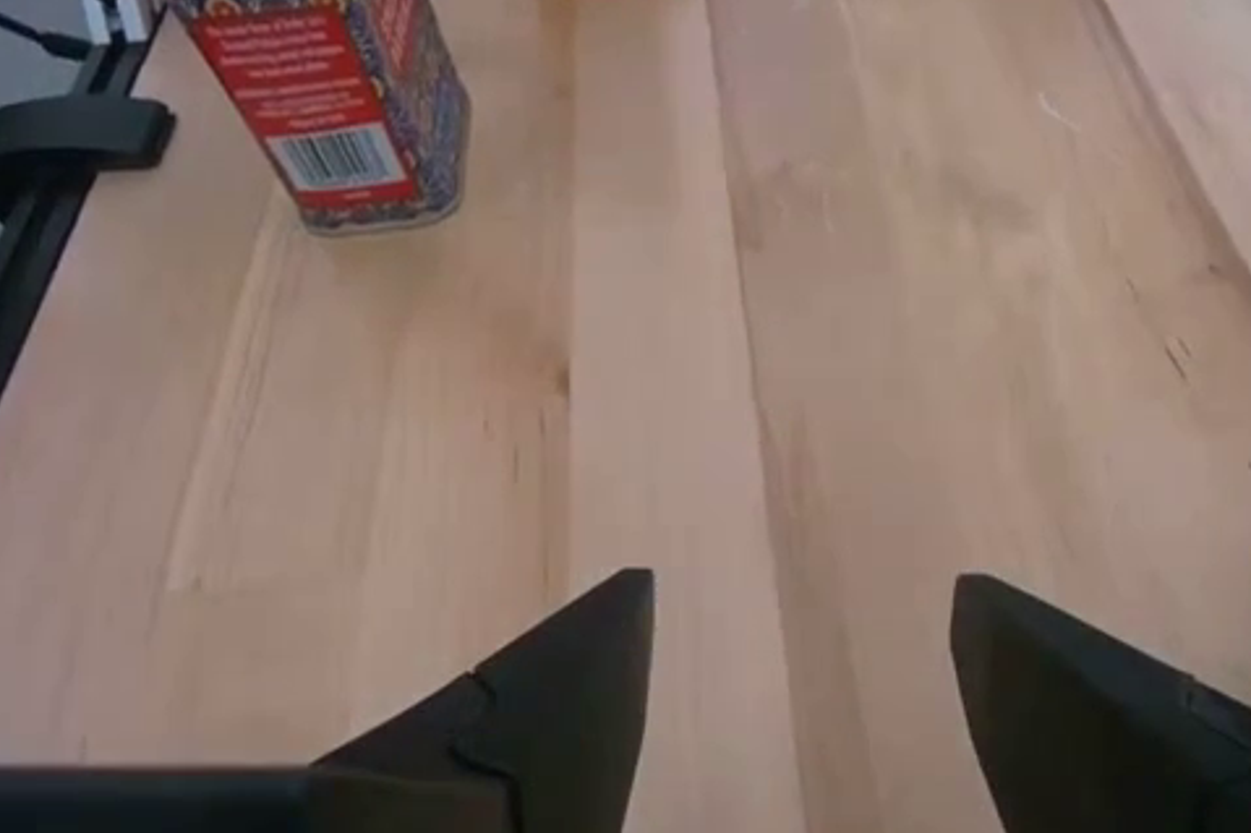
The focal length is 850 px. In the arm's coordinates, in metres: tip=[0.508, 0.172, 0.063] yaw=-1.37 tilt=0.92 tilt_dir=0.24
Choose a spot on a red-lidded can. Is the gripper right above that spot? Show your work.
Red-lidded can: pixel (325, 56)
Going straight down, the gripper lands at: (812, 737)
Gap right in the image ≈ -0.111 m
Gap up in the image ≈ 0.144 m
Image right, in the arm's axes = (cos(yaw), sin(yaw)) = (cos(-1.37), sin(-1.37)) = (0.199, -0.980)
Image up, in the arm's axes = (-sin(yaw), cos(yaw)) = (0.980, 0.199)
Move = gap right * image right + gap up * image up = -0.111 * (0.199, -0.980) + 0.144 * (0.980, 0.199) = (0.119, 0.137) m
Target = tip + move = (0.508, 0.172) + (0.119, 0.137) = (0.627, 0.309) m
Distance to move = sqrt(0.119^2 + 0.137^2) = 0.181 m
Lined up (within 0.02 m)? 0.181 >= 0.02, so no
